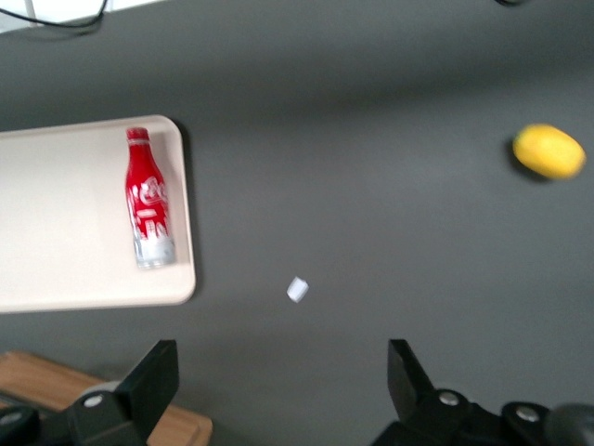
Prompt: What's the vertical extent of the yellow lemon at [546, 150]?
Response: 44mm

